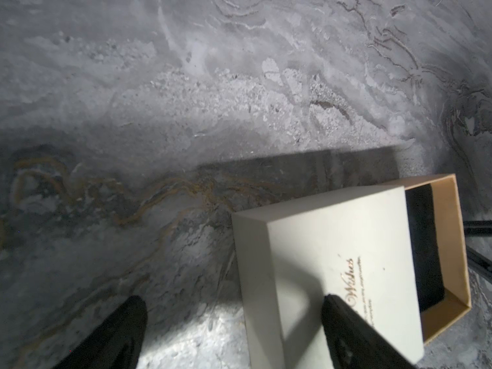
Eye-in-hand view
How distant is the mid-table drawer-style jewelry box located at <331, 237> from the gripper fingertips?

5.2 centimeters

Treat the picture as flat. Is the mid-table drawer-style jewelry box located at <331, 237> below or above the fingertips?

above

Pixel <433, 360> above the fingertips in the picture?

no

